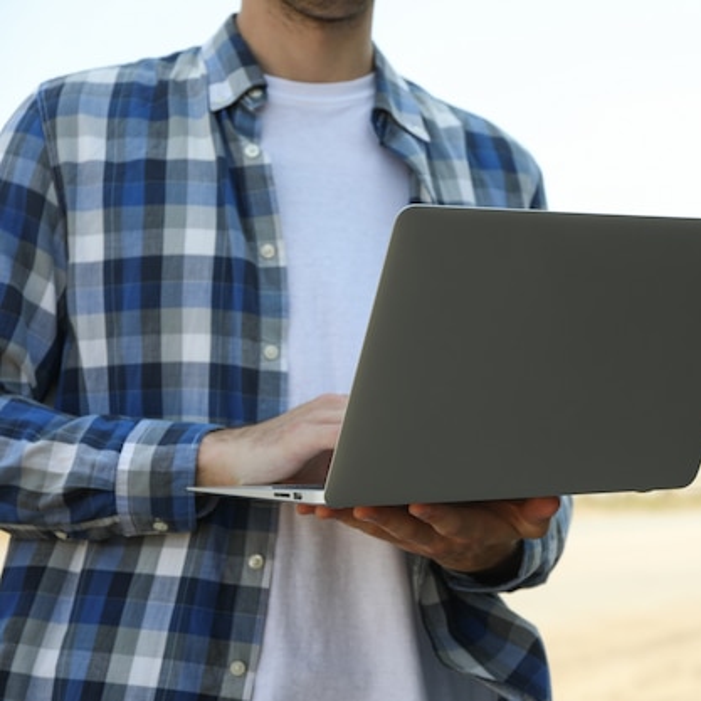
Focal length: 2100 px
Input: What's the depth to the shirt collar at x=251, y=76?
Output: The picture puts the shirt collar at x=251, y=76 at a depth of 5.6 feet.
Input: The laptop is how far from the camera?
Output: Measured from the camera, the laptop is 4.7 feet away.
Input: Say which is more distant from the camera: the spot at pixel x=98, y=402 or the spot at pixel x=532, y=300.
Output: Given the spot at pixel x=98, y=402 and the spot at pixel x=532, y=300, the farther one from the lens is the spot at pixel x=98, y=402.
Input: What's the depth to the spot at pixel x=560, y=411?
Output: The estimated depth of the spot at pixel x=560, y=411 from the camera is 4.8 feet.
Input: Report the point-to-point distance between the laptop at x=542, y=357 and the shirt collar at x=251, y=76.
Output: The Euclidean distance from the laptop at x=542, y=357 to the shirt collar at x=251, y=76 measures 1.4 feet.
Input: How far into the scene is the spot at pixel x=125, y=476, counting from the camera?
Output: The spot at pixel x=125, y=476 lies at roughly 5.1 feet from the camera.
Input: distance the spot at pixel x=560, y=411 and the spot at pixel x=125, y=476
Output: The spot at pixel x=560, y=411 and the spot at pixel x=125, y=476 sit about 1.1 feet from each other.
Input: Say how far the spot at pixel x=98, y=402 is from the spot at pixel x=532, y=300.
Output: The spot at pixel x=98, y=402 and the spot at pixel x=532, y=300 sit about 1.4 feet from each other.
